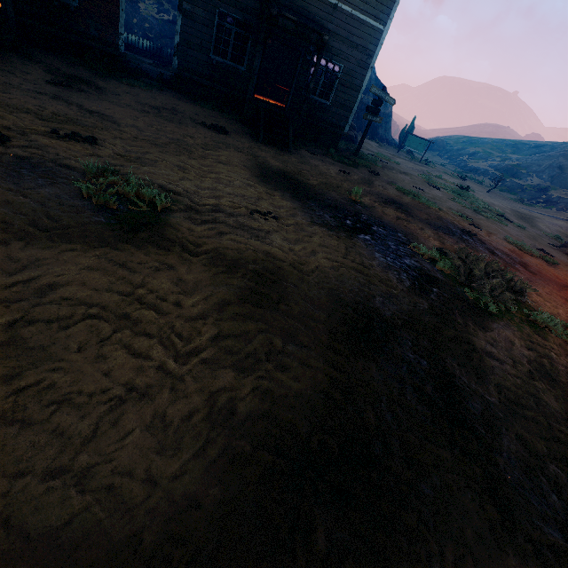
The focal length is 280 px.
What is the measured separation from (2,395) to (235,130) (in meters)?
10.7

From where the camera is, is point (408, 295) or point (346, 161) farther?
point (346, 161)

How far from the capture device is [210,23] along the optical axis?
35.3 feet

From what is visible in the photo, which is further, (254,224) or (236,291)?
(254,224)

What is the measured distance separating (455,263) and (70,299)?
19.6ft

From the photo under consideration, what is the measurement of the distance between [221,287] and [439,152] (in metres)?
65.0

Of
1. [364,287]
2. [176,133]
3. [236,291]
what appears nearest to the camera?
[236,291]

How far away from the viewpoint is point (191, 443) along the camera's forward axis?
5.80 feet

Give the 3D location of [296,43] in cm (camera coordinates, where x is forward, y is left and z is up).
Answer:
(1158, -52, 982)

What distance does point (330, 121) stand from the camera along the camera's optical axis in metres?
13.6

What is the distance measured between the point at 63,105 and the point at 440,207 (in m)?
12.8

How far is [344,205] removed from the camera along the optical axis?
23.5 ft

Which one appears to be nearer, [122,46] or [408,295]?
[408,295]

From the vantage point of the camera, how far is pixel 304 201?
6.32 meters

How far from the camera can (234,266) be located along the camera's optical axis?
132 inches

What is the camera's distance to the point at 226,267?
326cm

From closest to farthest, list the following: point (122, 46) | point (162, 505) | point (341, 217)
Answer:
point (162, 505) < point (341, 217) < point (122, 46)

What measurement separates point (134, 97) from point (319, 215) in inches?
293

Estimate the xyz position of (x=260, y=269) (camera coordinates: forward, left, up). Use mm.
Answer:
(3461, 287, 178)

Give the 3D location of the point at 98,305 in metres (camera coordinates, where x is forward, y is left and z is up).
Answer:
(2.34, 1.53, -0.18)

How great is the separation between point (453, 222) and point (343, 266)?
820cm

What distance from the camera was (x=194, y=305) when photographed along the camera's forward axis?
2678 mm

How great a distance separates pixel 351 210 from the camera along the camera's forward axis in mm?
6996
